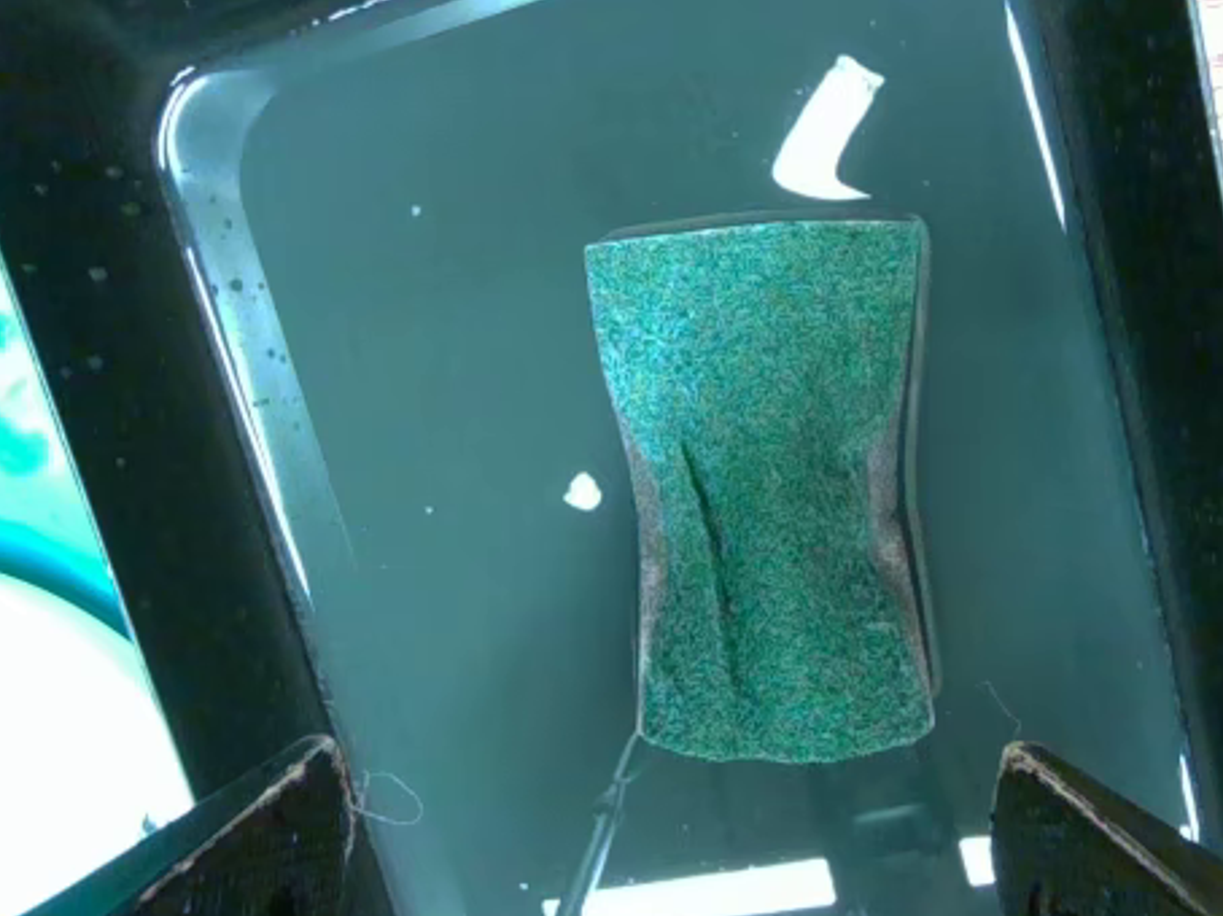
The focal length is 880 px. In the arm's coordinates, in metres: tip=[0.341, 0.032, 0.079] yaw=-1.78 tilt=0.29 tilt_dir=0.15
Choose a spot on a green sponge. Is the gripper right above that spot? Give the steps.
Green sponge: at (761, 311)
Going straight down, the gripper lands at: (701, 617)
Gap right in the picture ≈ 0.009 m
Gap up in the picture ≈ 0.052 m
Picture right, in the arm's axes = (cos(yaw), sin(yaw)) = (cos(-1.78), sin(-1.78)) = (-0.208, -0.978)
Picture up, in the arm's axes = (-sin(yaw), cos(yaw)) = (0.978, -0.208)
Move = gap right · picture right + gap up · picture up = 0.009 · (-0.208, -0.978) + 0.052 · (0.978, -0.208) = (0.049, -0.020) m
Goal = tip + move = (0.341, 0.032) + (0.049, -0.020) = (0.390, 0.012) m
Distance to move = √(0.049² + (-0.020)²) = 0.053 m
Lined up (within 0.02 m)? 0.053 ≥ 0.02, so no
